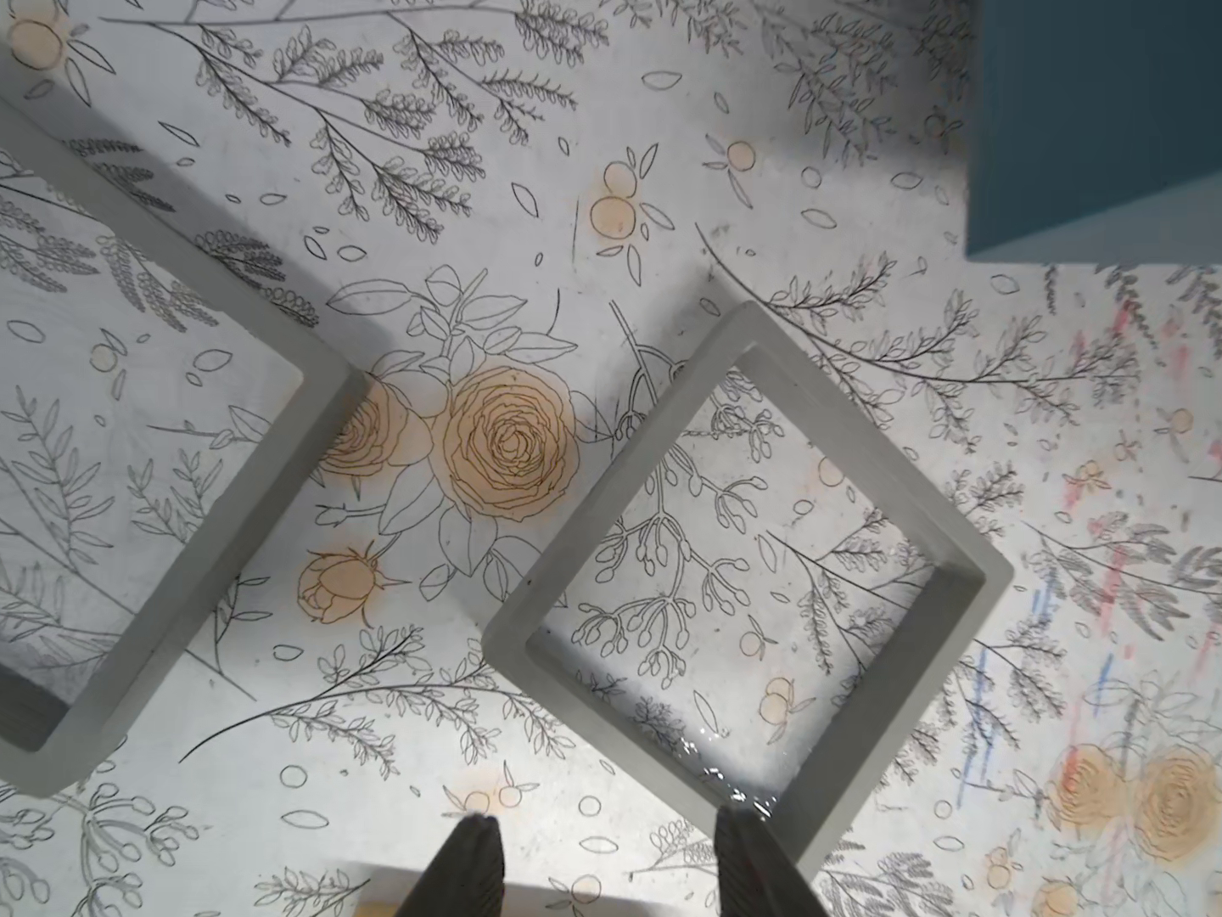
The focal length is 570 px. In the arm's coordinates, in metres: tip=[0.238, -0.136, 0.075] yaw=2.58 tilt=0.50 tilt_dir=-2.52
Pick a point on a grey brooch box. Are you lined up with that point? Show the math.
Grey brooch box: pixel (629, 478)
Going straight down, the gripper lands at: (559, 720)
Gap right in the picture ≈ 0.018 m
Gap up in the picture ≈ 0.058 m
Picture right, in the arm's axes = (cos(yaw), sin(yaw)) = (cos(2.58), sin(2.58)) = (-0.846, 0.533)
Picture up, in the arm's axes = (-sin(yaw), cos(yaw)) = (-0.533, -0.846)
Move = gap right × picture right + gap up × picture up = 0.018 × (-0.846, 0.533) + 0.058 × (-0.533, -0.846) = (-0.046, -0.039) m
New position = tip + move = (0.238, -0.136) + (-0.046, -0.039) = (0.192, -0.175) m
Distance to move = √((-0.046)² + (-0.039)²) = 0.060 m
Lined up (within 0.02 m)? 0.060 ≥ 0.02, so no
